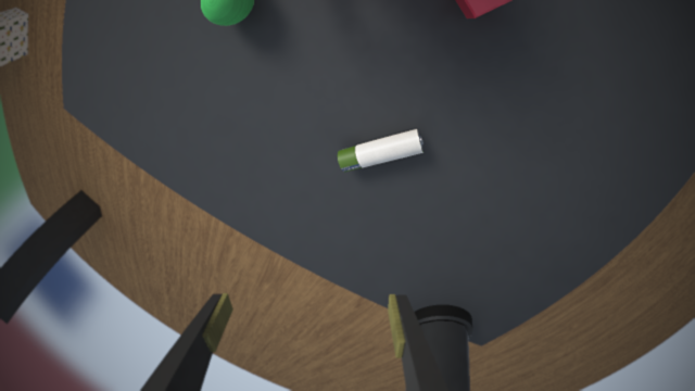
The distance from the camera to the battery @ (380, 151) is 20.9 cm.
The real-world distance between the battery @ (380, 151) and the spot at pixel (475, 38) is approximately 10.9 cm.
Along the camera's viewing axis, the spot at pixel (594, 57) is 14.0 cm out.
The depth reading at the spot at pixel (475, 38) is 16.3 cm.
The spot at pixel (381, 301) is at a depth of 34.1 cm.
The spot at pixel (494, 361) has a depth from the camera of 199.8 cm.
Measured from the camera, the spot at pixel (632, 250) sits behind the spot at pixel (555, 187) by 90.0 cm.
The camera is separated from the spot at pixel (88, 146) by 156.7 cm.
